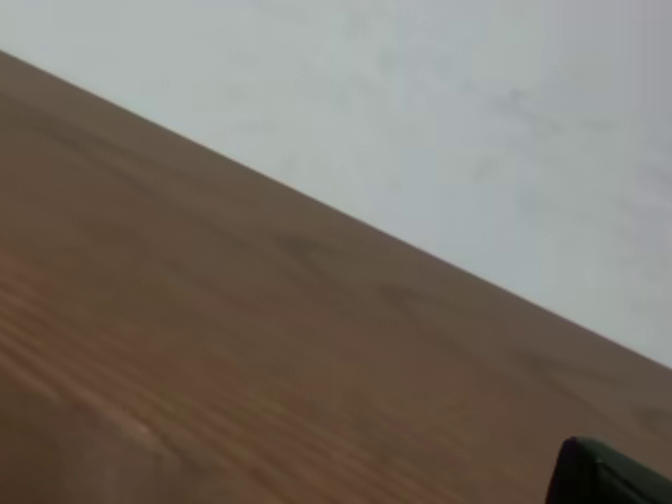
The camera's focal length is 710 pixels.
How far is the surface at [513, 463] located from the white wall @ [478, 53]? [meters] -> 0.302
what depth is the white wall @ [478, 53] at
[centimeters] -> 56.9
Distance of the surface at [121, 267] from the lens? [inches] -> 16.7
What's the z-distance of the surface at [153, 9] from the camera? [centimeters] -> 57.9
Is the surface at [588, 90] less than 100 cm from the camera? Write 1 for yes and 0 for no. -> 1
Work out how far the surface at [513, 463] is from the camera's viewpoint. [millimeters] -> 449
